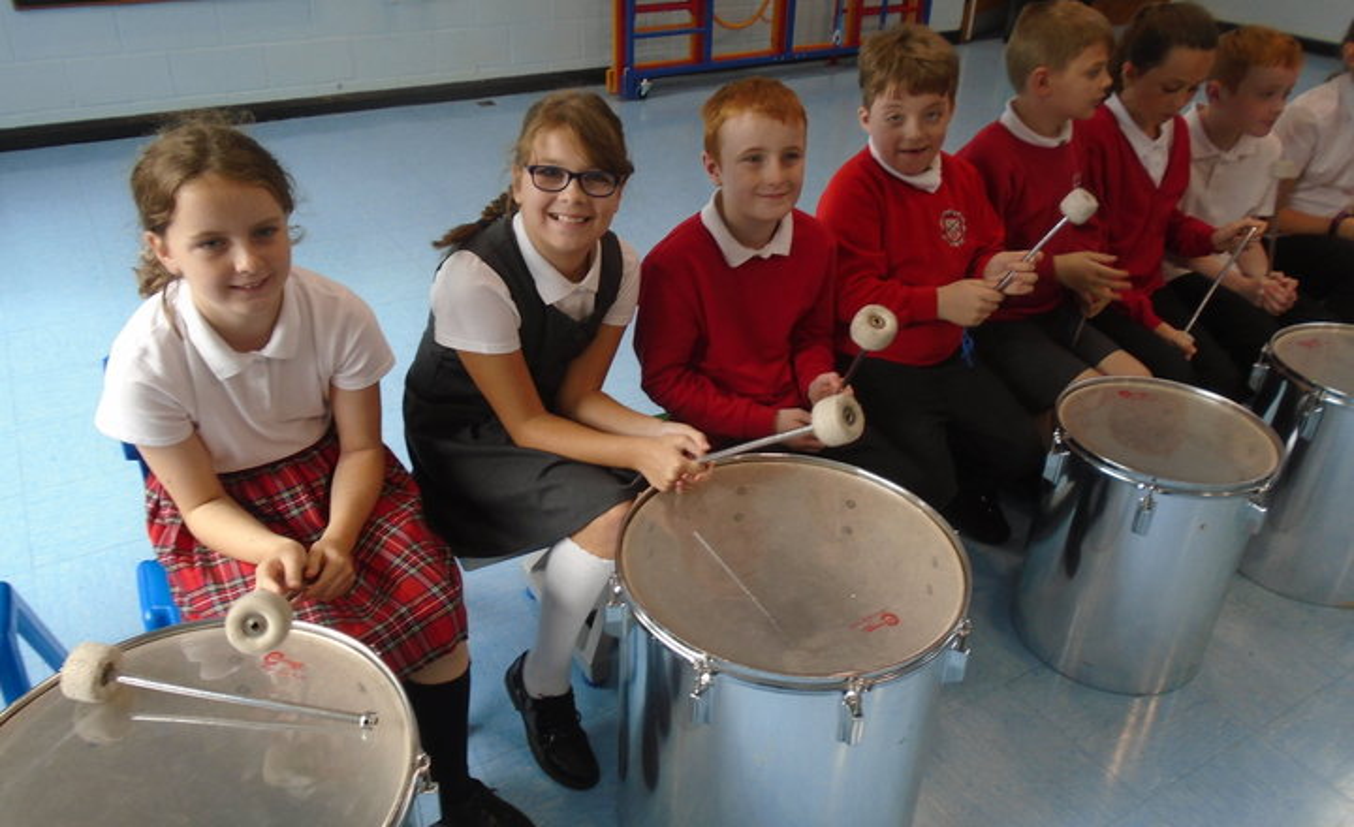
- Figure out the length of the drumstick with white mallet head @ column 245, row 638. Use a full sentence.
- The estimate for the length of the drumstick with white mallet head @ column 245, row 638 is 1.1 feet.
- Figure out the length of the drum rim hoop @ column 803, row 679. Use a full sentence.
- The estimate for the length of the drum rim hoop @ column 803, row 679 is 1.4 feet.
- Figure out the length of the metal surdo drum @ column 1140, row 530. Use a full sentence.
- The estimate for the length of the metal surdo drum @ column 1140, row 530 is 1.7 feet.
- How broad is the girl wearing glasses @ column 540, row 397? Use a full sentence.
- The physical width of the girl wearing glasses @ column 540, row 397 comes out to 1.5 feet.
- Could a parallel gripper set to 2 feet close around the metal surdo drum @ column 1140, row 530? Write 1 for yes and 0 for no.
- 1
